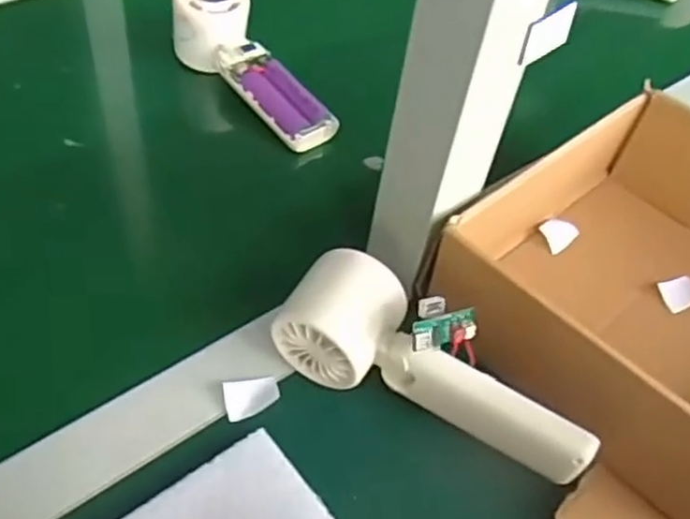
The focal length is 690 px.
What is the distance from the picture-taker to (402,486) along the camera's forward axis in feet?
1.119

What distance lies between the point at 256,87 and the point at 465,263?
0.235 metres

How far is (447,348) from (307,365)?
0.250ft

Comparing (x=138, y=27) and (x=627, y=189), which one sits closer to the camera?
(x=627, y=189)

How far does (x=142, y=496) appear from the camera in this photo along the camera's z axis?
1.035 feet

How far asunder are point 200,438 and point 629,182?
0.339 m

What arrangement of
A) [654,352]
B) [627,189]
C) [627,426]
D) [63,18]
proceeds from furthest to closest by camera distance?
[63,18] → [627,189] → [654,352] → [627,426]

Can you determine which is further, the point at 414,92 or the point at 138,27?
the point at 138,27

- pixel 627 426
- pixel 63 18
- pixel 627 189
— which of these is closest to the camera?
pixel 627 426

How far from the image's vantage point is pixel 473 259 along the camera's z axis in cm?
35.5

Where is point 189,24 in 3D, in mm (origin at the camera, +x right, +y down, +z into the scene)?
(-117, -175, 522)

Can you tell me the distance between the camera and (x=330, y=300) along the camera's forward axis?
0.352 m

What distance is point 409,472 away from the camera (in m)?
0.345

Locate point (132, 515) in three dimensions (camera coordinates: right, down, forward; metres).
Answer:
(-0.096, 0.116, 0.305)

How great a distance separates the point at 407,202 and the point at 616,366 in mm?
134

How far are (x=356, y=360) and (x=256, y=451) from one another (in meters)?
0.066

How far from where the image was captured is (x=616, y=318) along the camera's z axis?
0.428m

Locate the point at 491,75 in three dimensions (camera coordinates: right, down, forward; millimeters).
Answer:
(65, -81, 316)

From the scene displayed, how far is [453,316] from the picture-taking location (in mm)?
338

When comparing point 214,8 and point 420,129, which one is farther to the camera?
point 214,8

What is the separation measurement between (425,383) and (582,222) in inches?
7.51

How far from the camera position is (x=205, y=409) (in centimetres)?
35.6

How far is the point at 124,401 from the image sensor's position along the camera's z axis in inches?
13.85
